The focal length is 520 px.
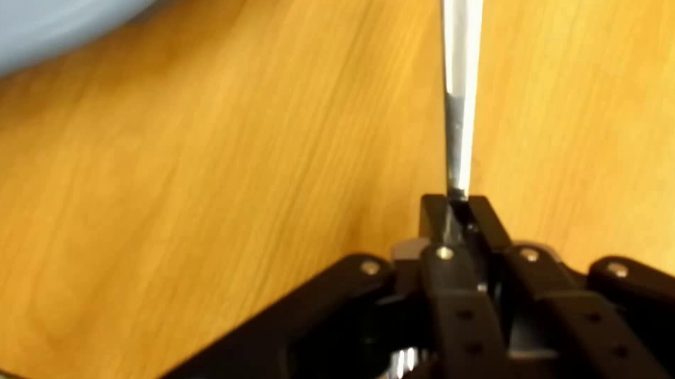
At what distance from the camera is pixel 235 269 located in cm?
21.0

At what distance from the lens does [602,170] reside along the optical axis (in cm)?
22.0

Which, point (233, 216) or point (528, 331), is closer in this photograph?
point (528, 331)

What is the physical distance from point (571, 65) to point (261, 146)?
0.138m

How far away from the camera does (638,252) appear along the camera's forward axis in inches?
8.63

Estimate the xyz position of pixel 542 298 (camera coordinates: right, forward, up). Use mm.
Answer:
(41, 102, -22)

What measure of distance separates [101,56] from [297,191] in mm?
93

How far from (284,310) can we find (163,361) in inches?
4.92

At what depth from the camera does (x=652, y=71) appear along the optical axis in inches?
8.74

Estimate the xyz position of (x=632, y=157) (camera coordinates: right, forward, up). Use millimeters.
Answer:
(129, 221, 14)

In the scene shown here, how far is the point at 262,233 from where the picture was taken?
0.691 ft

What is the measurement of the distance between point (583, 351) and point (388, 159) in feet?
0.450

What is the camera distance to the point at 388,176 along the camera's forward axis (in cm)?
21.5

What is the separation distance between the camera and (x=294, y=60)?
21.4 cm

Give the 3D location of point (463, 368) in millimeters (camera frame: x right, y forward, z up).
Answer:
(20, 81, -28)

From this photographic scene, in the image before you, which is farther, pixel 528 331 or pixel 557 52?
pixel 557 52

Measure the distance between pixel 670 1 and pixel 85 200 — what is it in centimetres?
26.2

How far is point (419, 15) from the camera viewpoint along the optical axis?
21.8 centimetres

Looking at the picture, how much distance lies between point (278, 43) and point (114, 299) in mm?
120

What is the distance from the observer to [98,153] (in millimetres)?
207
